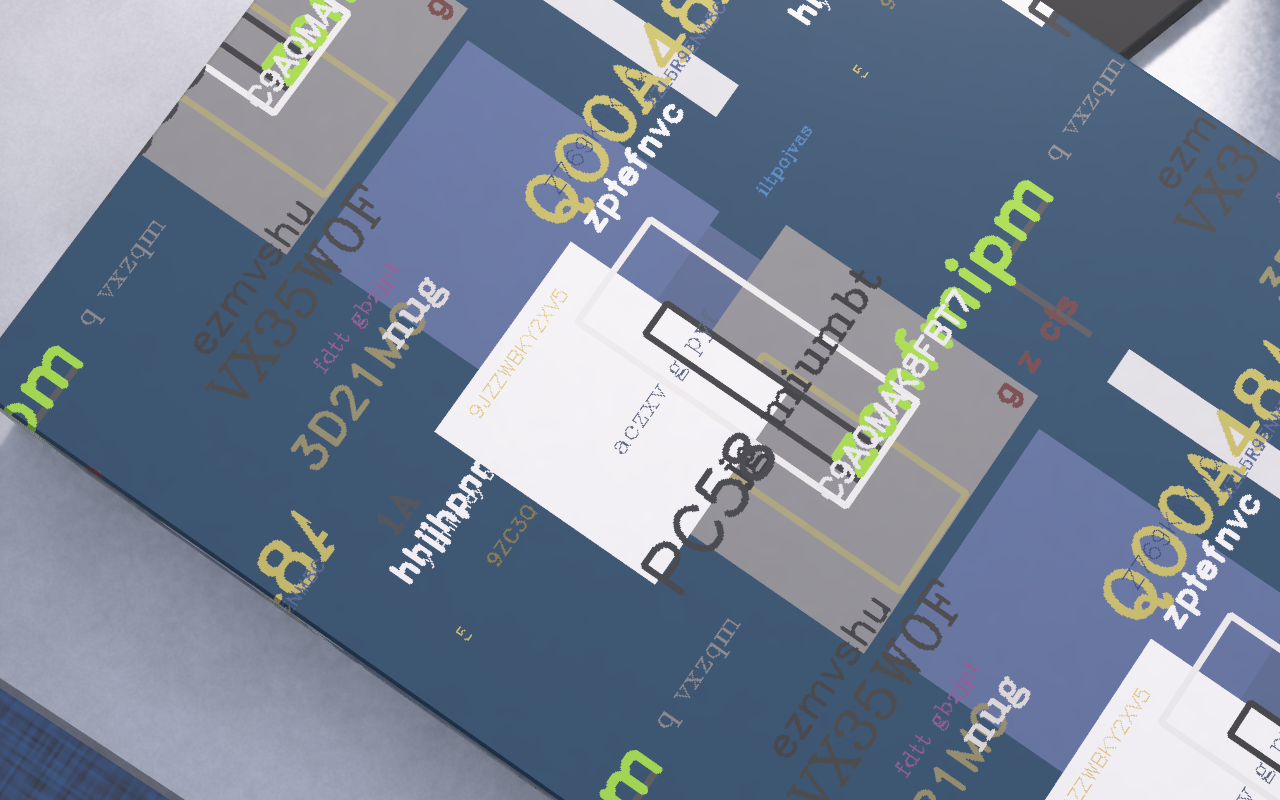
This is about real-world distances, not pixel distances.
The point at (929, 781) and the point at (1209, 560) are 0.077 meters apart.
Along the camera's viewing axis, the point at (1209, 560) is 0.574 meters out.
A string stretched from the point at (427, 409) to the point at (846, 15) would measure 0.127 meters.
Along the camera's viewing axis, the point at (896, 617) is 0.570 meters out.
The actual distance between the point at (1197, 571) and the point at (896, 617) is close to 0.065 meters.
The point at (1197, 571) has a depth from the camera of 0.574 meters.
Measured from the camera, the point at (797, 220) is 0.584 meters away.
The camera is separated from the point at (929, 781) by 0.564 meters.
